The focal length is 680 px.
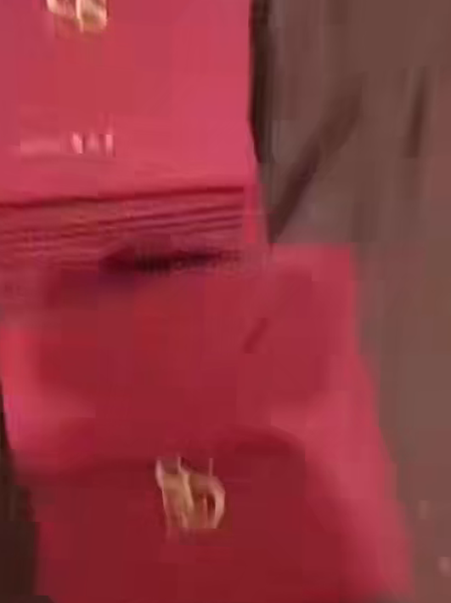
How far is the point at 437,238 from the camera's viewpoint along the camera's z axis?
1.312ft

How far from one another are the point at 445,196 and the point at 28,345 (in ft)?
0.80

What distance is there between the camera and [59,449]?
0.28 metres

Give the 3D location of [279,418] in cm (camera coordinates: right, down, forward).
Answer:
(2.4, 5.3, 29.6)

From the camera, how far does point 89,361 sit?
0.943ft

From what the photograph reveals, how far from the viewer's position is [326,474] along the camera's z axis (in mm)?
295

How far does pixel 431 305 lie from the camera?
39.8 cm

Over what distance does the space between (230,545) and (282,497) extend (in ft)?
0.10

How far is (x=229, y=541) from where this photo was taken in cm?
27.6

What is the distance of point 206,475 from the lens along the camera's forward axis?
27.2cm

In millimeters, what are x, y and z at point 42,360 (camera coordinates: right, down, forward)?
(-78, 26, 285)

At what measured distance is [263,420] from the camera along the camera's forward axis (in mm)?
294

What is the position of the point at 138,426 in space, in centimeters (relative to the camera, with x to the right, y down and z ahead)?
(-3.7, 5.4, 28.4)

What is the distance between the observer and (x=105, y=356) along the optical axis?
0.29 m
